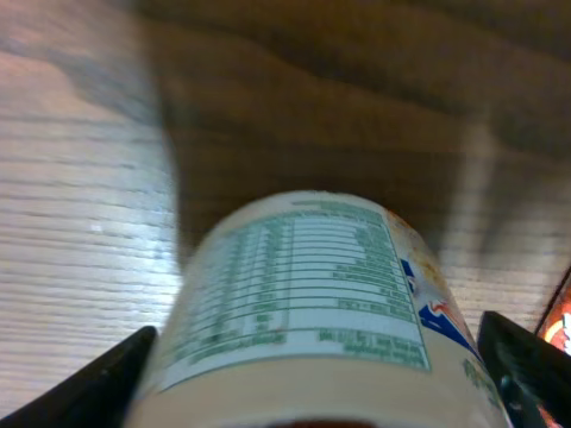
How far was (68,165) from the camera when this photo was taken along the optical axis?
94mm

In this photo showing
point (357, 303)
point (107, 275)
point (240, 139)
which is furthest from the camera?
point (107, 275)

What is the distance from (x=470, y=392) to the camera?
0.195 feet

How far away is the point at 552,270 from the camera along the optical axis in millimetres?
102

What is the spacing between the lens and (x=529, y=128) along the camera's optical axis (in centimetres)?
8.3

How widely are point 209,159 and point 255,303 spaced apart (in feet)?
0.122

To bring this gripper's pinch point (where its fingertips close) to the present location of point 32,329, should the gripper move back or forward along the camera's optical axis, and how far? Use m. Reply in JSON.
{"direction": "forward", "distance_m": 0.029}

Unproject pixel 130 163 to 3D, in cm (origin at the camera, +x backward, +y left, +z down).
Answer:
(-9.3, 3.6, -1.2)

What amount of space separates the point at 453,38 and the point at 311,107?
3.2cm

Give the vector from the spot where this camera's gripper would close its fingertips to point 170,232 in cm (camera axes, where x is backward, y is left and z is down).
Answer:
(-0.8, 3.6, -3.0)

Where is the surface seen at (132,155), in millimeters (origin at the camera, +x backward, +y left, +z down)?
(-92, 35, -14)

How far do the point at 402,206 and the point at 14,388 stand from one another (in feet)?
0.475

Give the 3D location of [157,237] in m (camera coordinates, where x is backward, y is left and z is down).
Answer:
(-0.104, 0.033, 0.006)

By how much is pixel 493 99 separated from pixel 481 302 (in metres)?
0.060

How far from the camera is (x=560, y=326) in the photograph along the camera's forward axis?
0.104 m

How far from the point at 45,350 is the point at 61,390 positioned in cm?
7.4

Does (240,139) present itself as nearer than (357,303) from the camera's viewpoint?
No

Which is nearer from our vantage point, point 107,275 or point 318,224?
point 318,224

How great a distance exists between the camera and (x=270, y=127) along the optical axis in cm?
8.7

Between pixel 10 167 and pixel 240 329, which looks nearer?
pixel 240 329

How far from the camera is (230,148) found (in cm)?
9.0

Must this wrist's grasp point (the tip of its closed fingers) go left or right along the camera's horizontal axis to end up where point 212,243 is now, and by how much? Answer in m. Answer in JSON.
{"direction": "left", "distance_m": 0.024}

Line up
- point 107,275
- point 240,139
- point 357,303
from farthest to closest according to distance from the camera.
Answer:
point 107,275 > point 240,139 > point 357,303

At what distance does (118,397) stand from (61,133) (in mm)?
58

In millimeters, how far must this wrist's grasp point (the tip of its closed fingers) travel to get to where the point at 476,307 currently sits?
54

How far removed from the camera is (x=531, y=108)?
81 mm

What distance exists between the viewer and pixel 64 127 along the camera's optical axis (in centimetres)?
8.9
